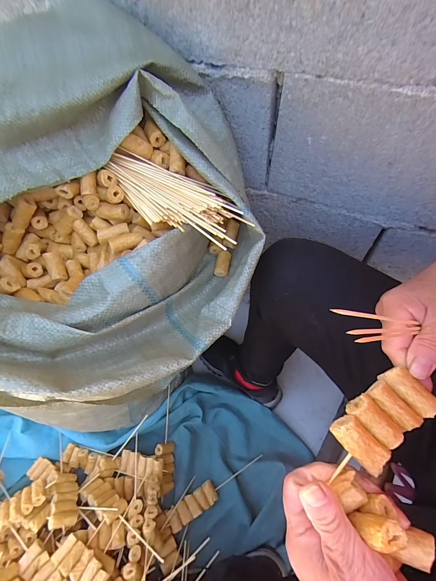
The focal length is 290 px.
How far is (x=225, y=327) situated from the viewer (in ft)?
1.102

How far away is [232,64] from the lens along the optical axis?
15.93 inches

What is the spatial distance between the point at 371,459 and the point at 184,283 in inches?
10.52

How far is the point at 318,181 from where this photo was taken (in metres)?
0.507

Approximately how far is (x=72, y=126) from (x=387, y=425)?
473 millimetres

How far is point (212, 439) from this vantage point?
0.666 metres

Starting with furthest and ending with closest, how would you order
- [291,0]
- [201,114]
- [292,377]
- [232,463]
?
[292,377] → [232,463] → [201,114] → [291,0]

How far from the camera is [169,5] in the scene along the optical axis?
37.5cm

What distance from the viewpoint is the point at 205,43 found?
39.6 centimetres

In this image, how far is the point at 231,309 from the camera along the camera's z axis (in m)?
0.341

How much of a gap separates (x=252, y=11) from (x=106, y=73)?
19.1 centimetres

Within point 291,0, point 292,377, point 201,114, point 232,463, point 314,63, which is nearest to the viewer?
point 291,0

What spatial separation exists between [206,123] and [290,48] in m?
0.138

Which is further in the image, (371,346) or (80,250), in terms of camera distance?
(80,250)

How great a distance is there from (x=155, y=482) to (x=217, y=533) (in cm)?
16.0

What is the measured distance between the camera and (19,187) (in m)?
0.347

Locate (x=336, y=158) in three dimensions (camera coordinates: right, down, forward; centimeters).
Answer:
(18.8, -21.0, 46.3)

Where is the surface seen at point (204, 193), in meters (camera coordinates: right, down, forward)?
(-0.016, -0.120, 0.359)

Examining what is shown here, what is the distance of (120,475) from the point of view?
604 millimetres

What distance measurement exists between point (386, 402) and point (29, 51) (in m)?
0.533

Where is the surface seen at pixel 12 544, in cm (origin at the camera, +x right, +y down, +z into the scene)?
(-33.9, 41.9, 48.0)

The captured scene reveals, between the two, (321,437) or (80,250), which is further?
(321,437)

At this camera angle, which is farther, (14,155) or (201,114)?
(201,114)
